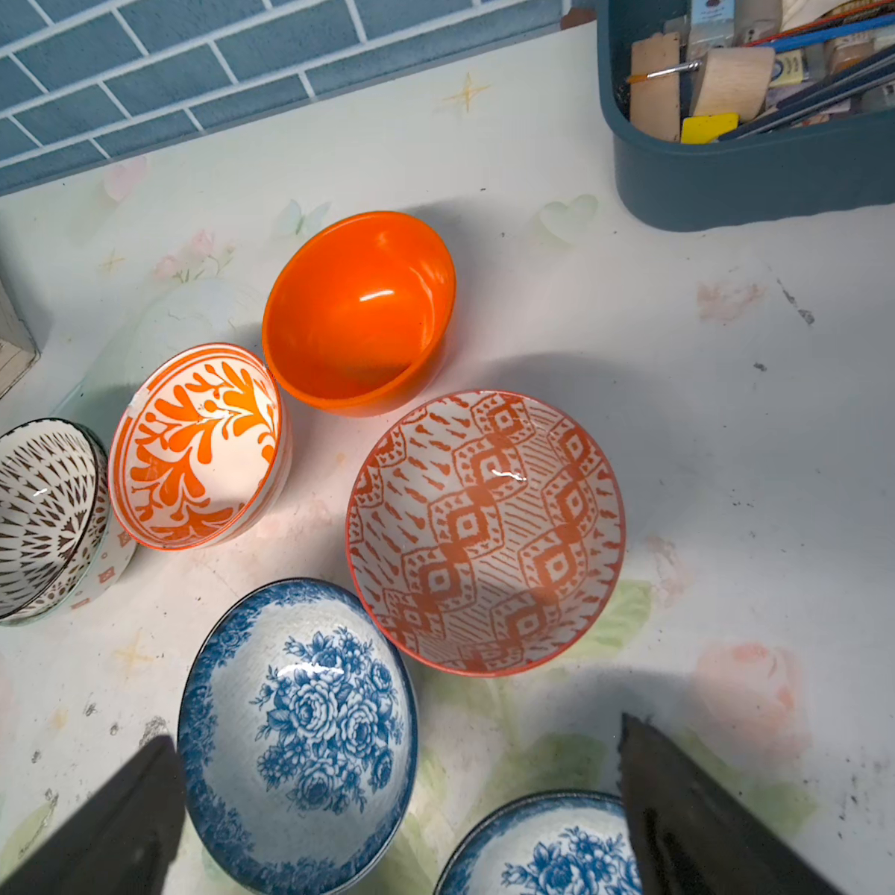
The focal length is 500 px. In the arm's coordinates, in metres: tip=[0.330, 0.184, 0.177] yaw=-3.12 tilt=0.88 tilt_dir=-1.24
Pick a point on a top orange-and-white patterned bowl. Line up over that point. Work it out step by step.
Top orange-and-white patterned bowl: at (201, 455)
Spot straight below the gripper: (514, 701)
Gap right in the picture ≈ -0.181 m
Gap up in the picture ≈ 0.132 m
Picture right, in the arm's axes = (cos(yaw), sin(yaw)) = (cos(-3.12), sin(-3.12)) = (-1.000, -0.022)
Picture up, in the arm's axes = (-sin(yaw), cos(yaw)) = (0.022, -1.000)
Move = gap right * picture right + gap up * picture up = -0.181 * (-1.000, -0.022) + 0.132 * (0.022, -1.000) = (0.184, -0.128) m
Target = tip + move = (0.330, 0.184) + (0.184, -0.128) = (0.514, 0.056) m
Length of the move = sqrt(0.184^2 + (-0.128)^2) = 0.224 m
Lined up before the move (within 0.02 m)? 0.224 >= 0.02, so no
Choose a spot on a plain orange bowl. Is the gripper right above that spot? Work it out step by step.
Plain orange bowl: at (365, 290)
Spot straight below the gripper: (514, 701)
Gap right in the picture ≈ -0.067 m
Gap up in the picture ≈ 0.218 m
Picture right, in the arm's axes = (cos(yaw), sin(yaw)) = (cos(-3.12), sin(-3.12)) = (-1.000, -0.022)
Picture up, in the arm's axes = (-sin(yaw), cos(yaw)) = (0.022, -1.000)
Move = gap right * picture right + gap up * picture up = -0.067 * (-1.000, -0.022) + 0.218 * (0.022, -1.000) = (0.072, -0.217) m
Target = tip + move = (0.330, 0.184) + (0.072, -0.217) = (0.402, -0.033) m
Length of the move = sqrt(0.072^2 + (-0.217)^2) = 0.229 m
Lined up (within 0.02 m)? 0.229 >= 0.02, so no
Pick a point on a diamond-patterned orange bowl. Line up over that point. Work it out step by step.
Diamond-patterned orange bowl: at (484, 505)
Spot straight below the gripper: (514, 701)
Gap right in the picture ≈ -0.006 m
Gap up in the picture ≈ 0.087 m
Picture right, in the arm's axes = (cos(yaw), sin(yaw)) = (cos(-3.12), sin(-3.12)) = (-1.000, -0.022)
Picture up, in the arm's axes = (-sin(yaw), cos(yaw)) = (0.022, -1.000)
Move = gap right * picture right + gap up * picture up = -0.006 * (-1.000, -0.022) + 0.087 * (0.022, -1.000) = (0.008, -0.087) m
Target = tip + move = (0.330, 0.184) + (0.008, -0.087) = (0.338, 0.097) m
Length of the move = sqrt(0.008^2 + (-0.087)^2) = 0.087 m
Lined up before the move (within 0.02 m)? 0.087 >= 0.02, so no
